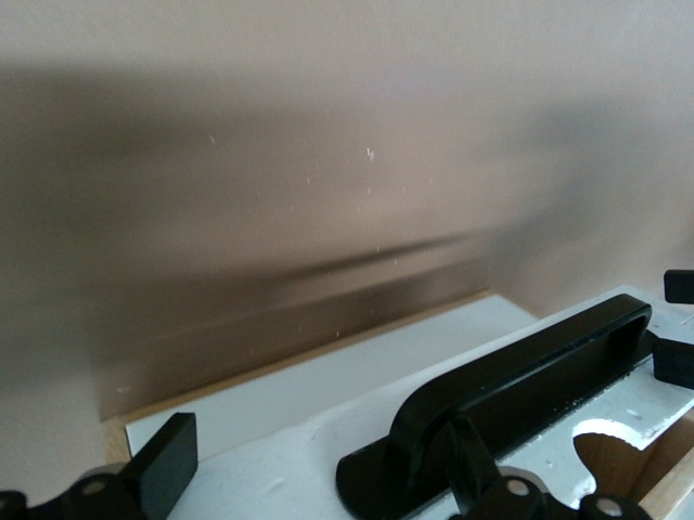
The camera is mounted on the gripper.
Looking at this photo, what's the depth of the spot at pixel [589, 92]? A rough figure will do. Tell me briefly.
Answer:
Estimated at 39 centimeters.
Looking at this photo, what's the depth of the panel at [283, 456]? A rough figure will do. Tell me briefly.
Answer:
Estimated at 15 centimeters.
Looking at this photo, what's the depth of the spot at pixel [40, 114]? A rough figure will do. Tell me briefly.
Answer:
Estimated at 18 centimeters.
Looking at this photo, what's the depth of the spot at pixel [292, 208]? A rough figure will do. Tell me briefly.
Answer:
Estimated at 26 centimeters.
